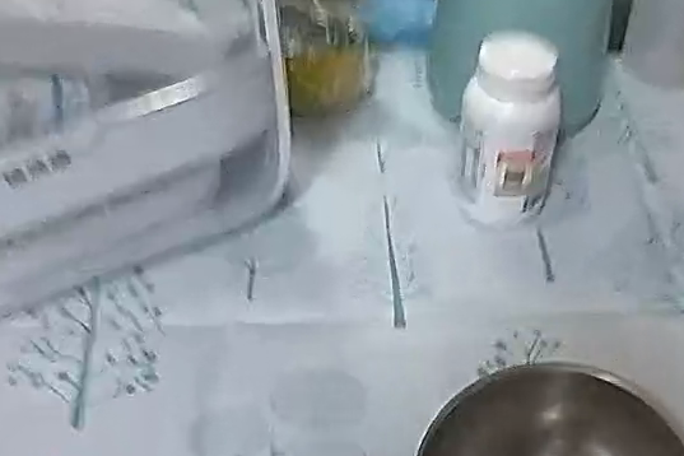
1. If I'm looking through this camera, how far away is the pill bottle? A rough figure will do. Reply in plain English.
The pill bottle sits 38 centimeters from the camera.
2. How much is the width of the pill bottle? A rough figure will do. Reply in plain English.
To grasp the pill bottle, the gripper must open about 5 centimeters.
